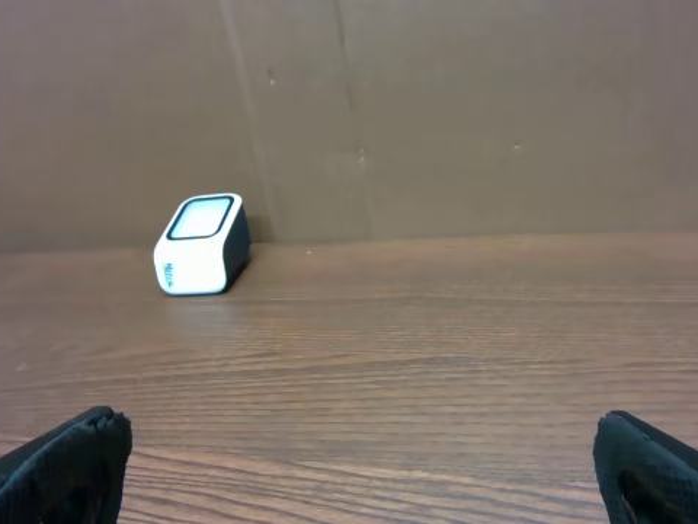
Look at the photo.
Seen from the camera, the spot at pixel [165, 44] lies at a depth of 24 inches.
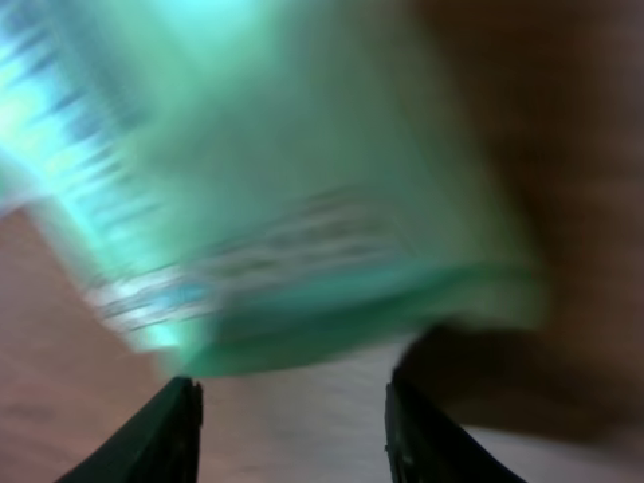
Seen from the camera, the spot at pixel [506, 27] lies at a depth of 3 inches.
